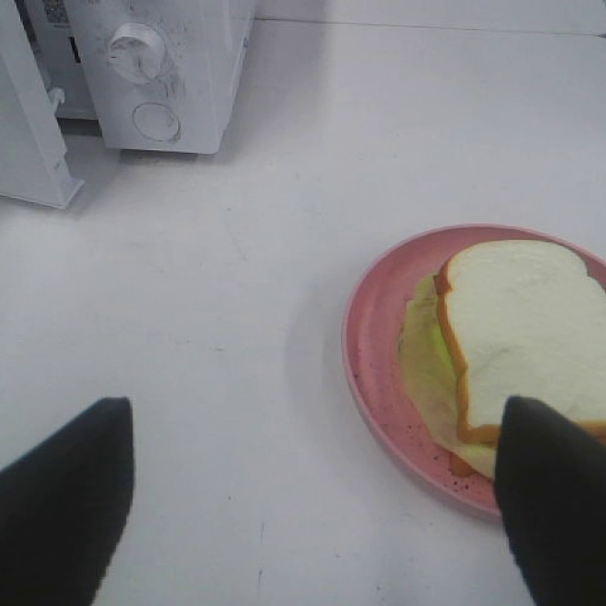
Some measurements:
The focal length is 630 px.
The round pink plate seen at x=373, y=322, relative to the gripper: left side or right side? Reply in plain English. Looks like right.
How far do I shift left or right to line up with the flush round button seen at x=157, y=120? Reply in plain English. Something like 11.6 cm left.
What is the up/down distance the TCP must travel in the tool frame to align with the flush round button seen at x=157, y=120? Reply in plain English. Approximately 1.2 cm up.
